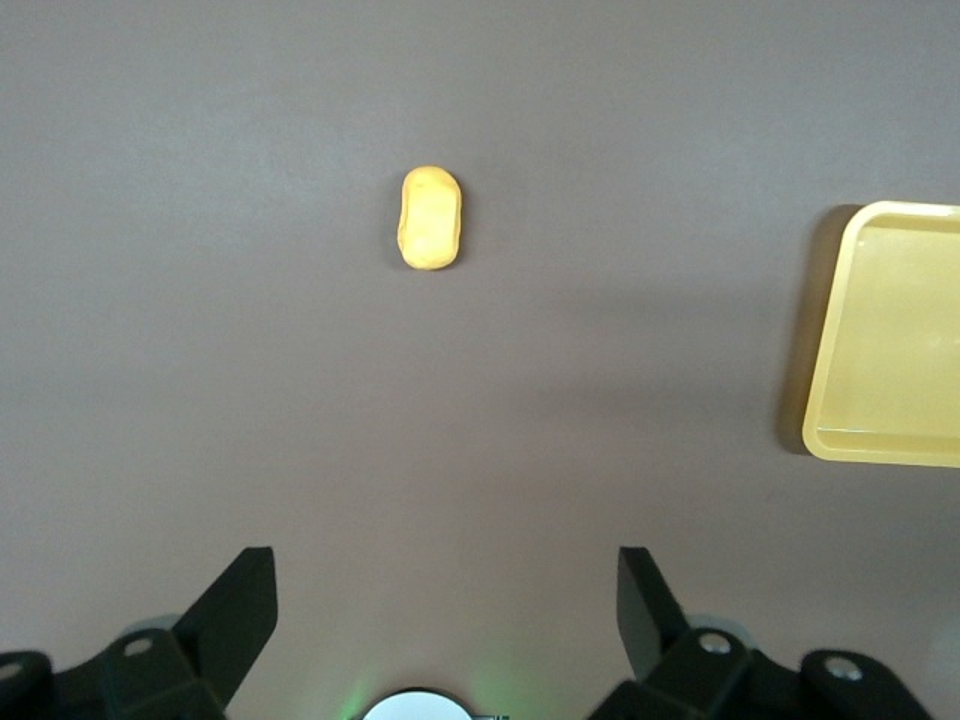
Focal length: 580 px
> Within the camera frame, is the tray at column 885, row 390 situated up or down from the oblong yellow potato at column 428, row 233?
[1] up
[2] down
2
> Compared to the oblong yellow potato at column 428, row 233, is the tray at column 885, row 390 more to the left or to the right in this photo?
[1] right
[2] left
1
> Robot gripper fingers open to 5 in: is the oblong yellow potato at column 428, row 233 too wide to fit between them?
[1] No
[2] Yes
1
